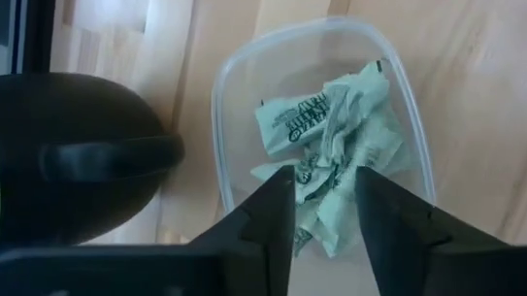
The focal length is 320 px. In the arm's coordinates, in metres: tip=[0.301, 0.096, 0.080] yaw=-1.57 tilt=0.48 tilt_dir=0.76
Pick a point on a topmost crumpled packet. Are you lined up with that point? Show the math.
Topmost crumpled packet: at (325, 166)
Going straight down, the gripper lands at: (351, 163)
Offset right in the image ≈ -0.013 m
Offset up in the image ≈ -0.002 m
Image right, in the arm's axes = (cos(yaw), sin(yaw)) = (cos(-1.57), sin(-1.57)) = (0.001, -1.000)
Image up, in the arm's axes = (-sin(yaw), cos(yaw)) = (1.000, 0.001)
Move = offset right × image right + offset up × image up = -0.013 × (0.001, -1.000) + (-0.002) × (1.000, 0.001) = (-0.002, 0.013) m
Target = tip + move = (0.301, 0.096) + (-0.002, 0.013) = (0.299, 0.109) m
Length of the move = √((-0.002)² + 0.013²) = 0.013 m
Lined up (within 0.02 m)? 0.013 < 0.02, so yes
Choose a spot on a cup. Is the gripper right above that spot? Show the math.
Cup: at (62, 160)
Going straight down, the gripper lands at: (351, 163)
Offset right in the image ≈ -0.116 m
Offset up in the image ≈ 0.004 m
Image right, in the arm's axes = (cos(yaw), sin(yaw)) = (cos(-1.57), sin(-1.57)) = (0.001, -1.000)
Image up, in the arm's axes = (-sin(yaw), cos(yaw)) = (1.000, 0.001)
Move = offset right × image right + offset up × image up = -0.116 × (0.001, -1.000) + 0.004 × (1.000, 0.001) = (0.004, 0.116) m
Target = tip + move = (0.301, 0.096) + (0.004, 0.116) = (0.305, 0.212) m
Length of the move = √(0.004² + 0.116²) = 0.116 m
Lined up (within 0.02 m)? 0.116 ≥ 0.02, so no
